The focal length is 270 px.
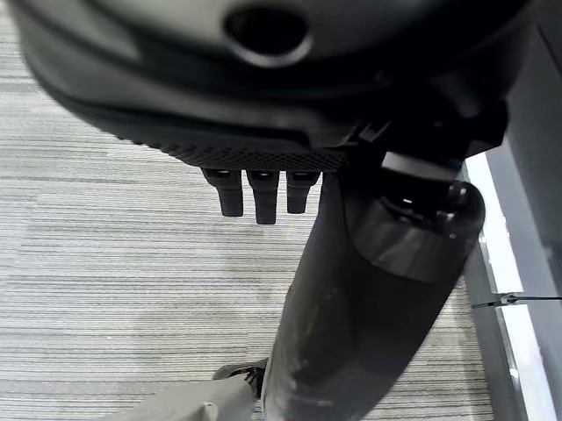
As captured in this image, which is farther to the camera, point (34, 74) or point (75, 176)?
point (75, 176)

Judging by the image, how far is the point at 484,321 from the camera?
51.7 centimetres

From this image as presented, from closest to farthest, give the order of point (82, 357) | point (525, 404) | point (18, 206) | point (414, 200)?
point (414, 200), point (525, 404), point (82, 357), point (18, 206)

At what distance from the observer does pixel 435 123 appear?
0.201ft

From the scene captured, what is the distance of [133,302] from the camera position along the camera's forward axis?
1.699 ft

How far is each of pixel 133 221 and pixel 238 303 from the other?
0.285 meters

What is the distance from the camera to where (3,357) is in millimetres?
457

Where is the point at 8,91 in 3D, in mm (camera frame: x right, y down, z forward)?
(-719, -324, 659)

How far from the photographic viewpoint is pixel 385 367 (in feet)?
0.295

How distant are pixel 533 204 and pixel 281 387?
0.624m

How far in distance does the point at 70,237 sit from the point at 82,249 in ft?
0.123

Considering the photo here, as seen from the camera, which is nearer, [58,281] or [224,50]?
[224,50]

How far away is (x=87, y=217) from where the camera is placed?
1.857 ft

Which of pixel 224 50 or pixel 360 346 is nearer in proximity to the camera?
pixel 224 50

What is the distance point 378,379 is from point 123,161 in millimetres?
705

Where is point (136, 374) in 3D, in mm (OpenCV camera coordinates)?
(-280, 273, 477)

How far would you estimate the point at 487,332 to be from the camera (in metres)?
0.509

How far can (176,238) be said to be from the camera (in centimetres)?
57.6

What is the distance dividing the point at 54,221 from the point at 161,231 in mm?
213

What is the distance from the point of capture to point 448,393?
53.0cm

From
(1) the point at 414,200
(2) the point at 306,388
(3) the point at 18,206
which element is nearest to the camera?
(1) the point at 414,200

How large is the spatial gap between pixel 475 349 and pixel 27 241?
0.935 meters

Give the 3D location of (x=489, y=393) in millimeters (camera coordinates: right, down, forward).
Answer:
(375, 333, 515)
